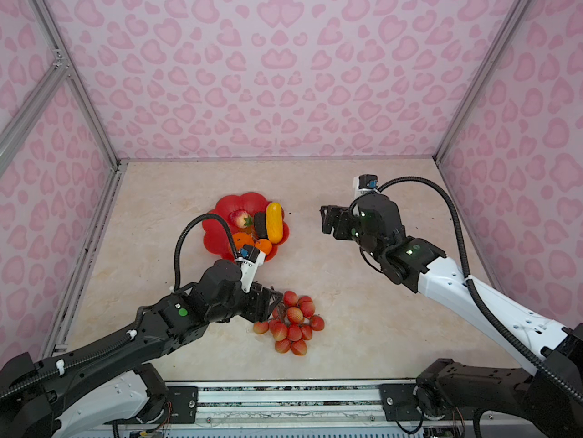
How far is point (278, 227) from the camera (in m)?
0.977
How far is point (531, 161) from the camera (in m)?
0.869
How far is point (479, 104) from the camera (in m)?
1.054
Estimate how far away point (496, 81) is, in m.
0.981
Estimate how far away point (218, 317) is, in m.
0.646
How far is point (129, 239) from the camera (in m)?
1.033
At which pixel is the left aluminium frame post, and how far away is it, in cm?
(61, 53), 92.2 cm
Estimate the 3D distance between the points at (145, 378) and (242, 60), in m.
0.828
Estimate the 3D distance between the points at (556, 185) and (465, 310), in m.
0.532
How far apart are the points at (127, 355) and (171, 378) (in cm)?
35.4
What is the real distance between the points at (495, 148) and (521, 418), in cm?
75.0
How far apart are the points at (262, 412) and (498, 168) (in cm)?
91.6
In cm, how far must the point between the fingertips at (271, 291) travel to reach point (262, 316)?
9.6
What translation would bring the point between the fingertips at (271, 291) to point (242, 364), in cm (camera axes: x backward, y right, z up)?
-2.0, -6.7, -17.9
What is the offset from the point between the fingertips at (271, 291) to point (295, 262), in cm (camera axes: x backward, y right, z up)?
-19.0, 7.5, 2.7
